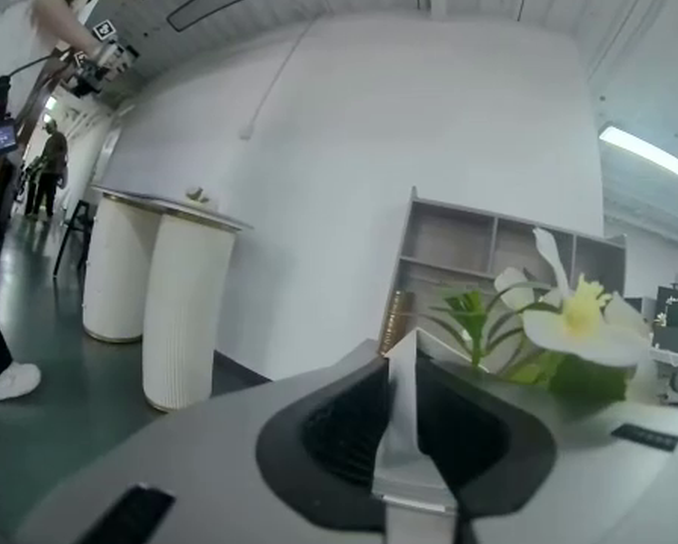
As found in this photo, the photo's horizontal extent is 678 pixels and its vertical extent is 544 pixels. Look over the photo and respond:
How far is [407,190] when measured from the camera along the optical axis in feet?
2.935

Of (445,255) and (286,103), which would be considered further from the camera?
(286,103)

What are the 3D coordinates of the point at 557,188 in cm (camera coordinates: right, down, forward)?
(91.4, -34.9, 64.8)

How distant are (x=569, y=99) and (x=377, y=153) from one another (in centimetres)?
110.7

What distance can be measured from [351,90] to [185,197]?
1.121 meters

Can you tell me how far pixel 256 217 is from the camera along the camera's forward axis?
1.165 m

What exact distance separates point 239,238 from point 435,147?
41.78 inches

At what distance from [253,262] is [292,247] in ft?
0.772

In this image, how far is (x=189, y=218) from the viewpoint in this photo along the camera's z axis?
28.21 inches

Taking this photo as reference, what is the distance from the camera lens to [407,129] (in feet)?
2.979

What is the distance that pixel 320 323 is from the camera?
100.5 centimetres

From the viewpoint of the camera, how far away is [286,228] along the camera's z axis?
43.05 inches

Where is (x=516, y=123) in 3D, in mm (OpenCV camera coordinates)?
(791, -694, 716)

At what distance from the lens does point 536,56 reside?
650mm

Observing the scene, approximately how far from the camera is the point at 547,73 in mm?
634

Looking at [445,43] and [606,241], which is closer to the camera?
[606,241]

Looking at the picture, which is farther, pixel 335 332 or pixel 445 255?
pixel 335 332
